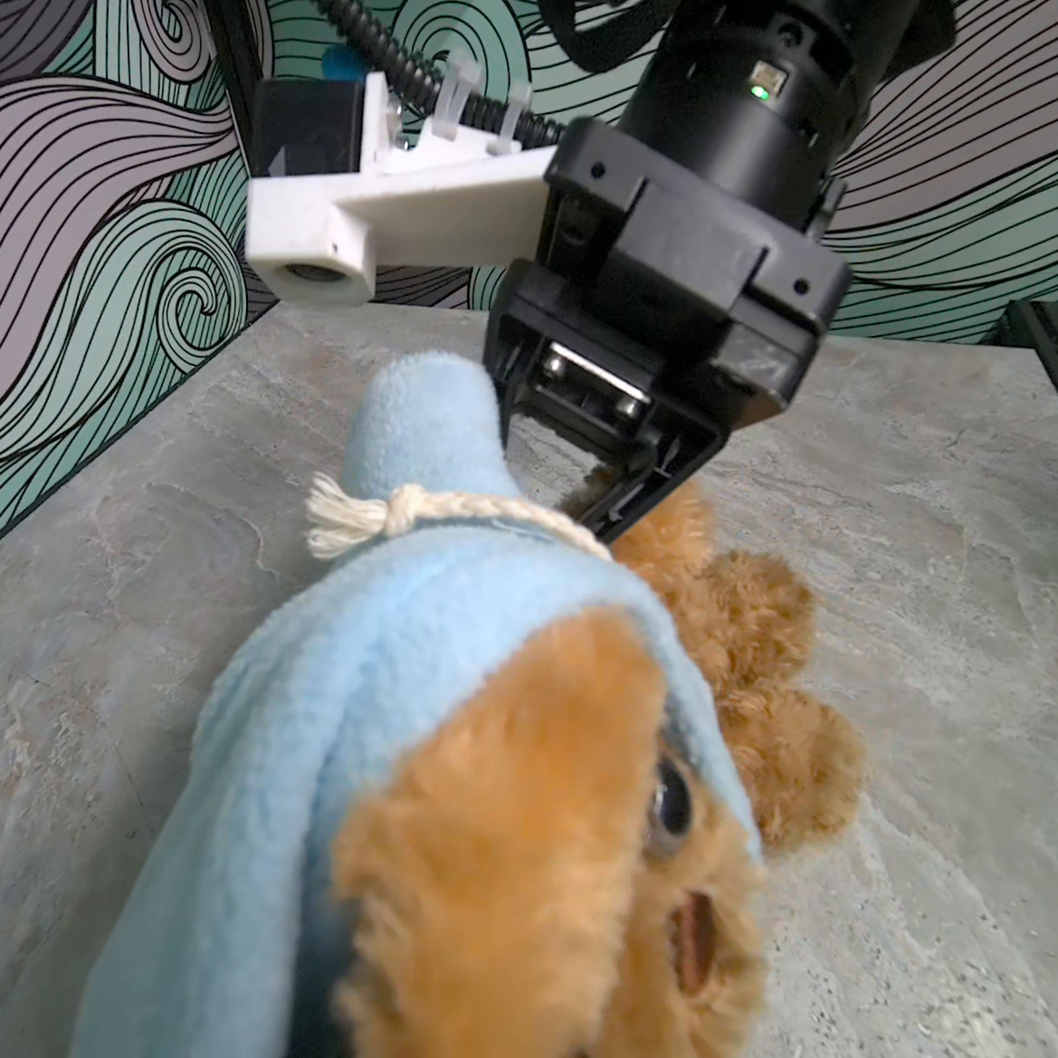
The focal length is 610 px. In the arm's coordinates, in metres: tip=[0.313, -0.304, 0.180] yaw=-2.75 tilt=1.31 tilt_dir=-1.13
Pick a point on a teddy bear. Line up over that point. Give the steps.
Teddy bear: pixel (518, 897)
Where the gripper would land: (449, 883)
Offset right in the picture ~ 0.013 m
Offset up in the picture ~ -0.014 m
Picture right, in the arm's axes = (cos(yaw), sin(yaw)) = (cos(-2.75), sin(-2.75)) = (-0.924, -0.382)
Picture up, in the arm's axes = (-sin(yaw), cos(yaw)) = (0.382, -0.924)
Move = offset right * picture right + offset up * picture up = 0.013 * (-0.924, -0.382) + (-0.014) * (0.382, -0.924) = (-0.017, 0.008) m
Target = tip + move = (0.313, -0.304) + (-0.017, 0.008) = (0.296, -0.296) m
Distance to move = sqrt((-0.017)**2 + 0.008**2) = 0.019 m
Lined up to begin with (within 0.02 m)? 0.019 < 0.02, so yes
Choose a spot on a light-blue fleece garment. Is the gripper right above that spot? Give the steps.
Light-blue fleece garment: pixel (452, 622)
Where the gripper would land: (449, 883)
Offset right in the picture ~ 0.007 m
Offset up in the picture ~ 0.013 m
Picture right, in the arm's axes = (cos(yaw), sin(yaw)) = (cos(-2.75), sin(-2.75)) = (-0.924, -0.382)
Picture up, in the arm's axes = (-sin(yaw), cos(yaw)) = (0.382, -0.924)
Move = offset right * picture right + offset up * picture up = 0.007 * (-0.924, -0.382) + 0.013 * (0.382, -0.924) = (-0.002, -0.015) m
Target = tip + move = (0.313, -0.304) + (-0.002, -0.015) = (0.311, -0.319) m
Distance to move = sqrt((-0.002)**2 + (-0.015)**2) = 0.015 m
Lined up (within 0.02 m)? 0.015 < 0.02, so yes
